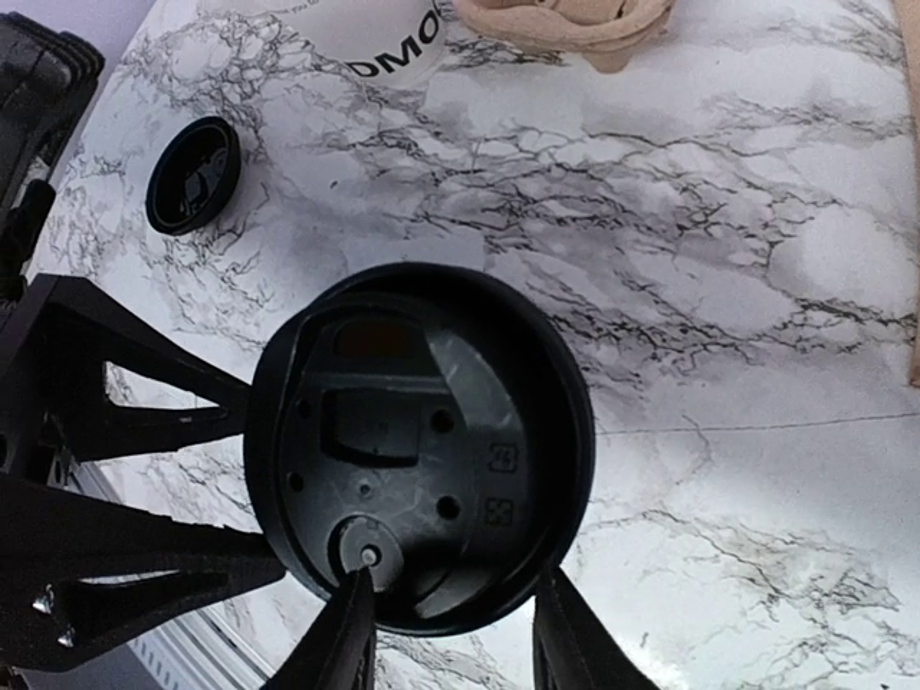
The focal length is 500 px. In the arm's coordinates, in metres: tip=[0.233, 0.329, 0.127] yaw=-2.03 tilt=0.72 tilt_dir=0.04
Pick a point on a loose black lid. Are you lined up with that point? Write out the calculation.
Loose black lid: pixel (191, 173)
Where the gripper would land, going straight down: (453, 592)
Offset right in the picture ≈ -0.249 m
Offset up in the picture ≈ 0.212 m
Picture right, in the arm's axes = (cos(yaw), sin(yaw)) = (cos(-2.03), sin(-2.03)) = (-0.443, -0.896)
Picture up, in the arm's axes = (-sin(yaw), cos(yaw)) = (0.896, -0.443)
Move = offset right · picture right + offset up · picture up = -0.249 · (-0.443, -0.896) + 0.212 · (0.896, -0.443) = (0.300, 0.129) m
New position = tip + move = (0.233, 0.329) + (0.300, 0.129) = (0.533, 0.458) m
Distance to move = √(0.300² + 0.129²) = 0.327 m
Lined up (within 0.02 m)? 0.327 ≥ 0.02, so no
